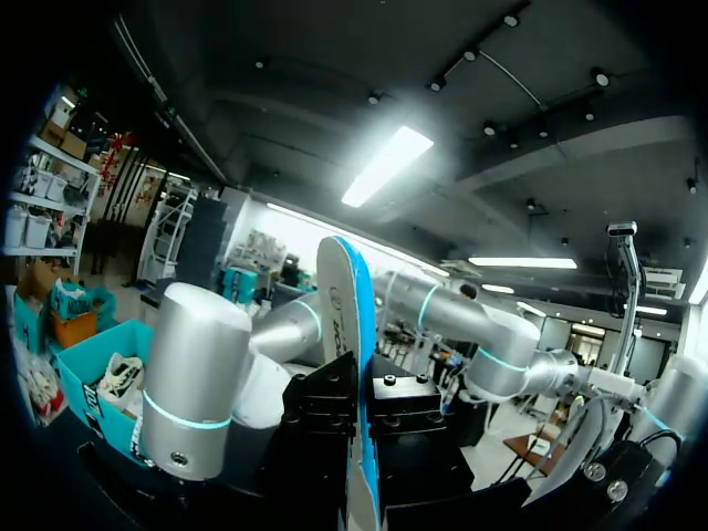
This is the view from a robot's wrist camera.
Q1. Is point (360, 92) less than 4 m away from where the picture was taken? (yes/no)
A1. Yes

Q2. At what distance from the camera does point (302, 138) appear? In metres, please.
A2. 2.790 m

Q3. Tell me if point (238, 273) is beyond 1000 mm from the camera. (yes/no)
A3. Yes

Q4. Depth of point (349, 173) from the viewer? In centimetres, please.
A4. 335.7 cm

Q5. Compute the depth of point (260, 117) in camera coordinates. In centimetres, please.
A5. 246.3 cm

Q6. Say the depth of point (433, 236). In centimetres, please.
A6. 467.8 cm

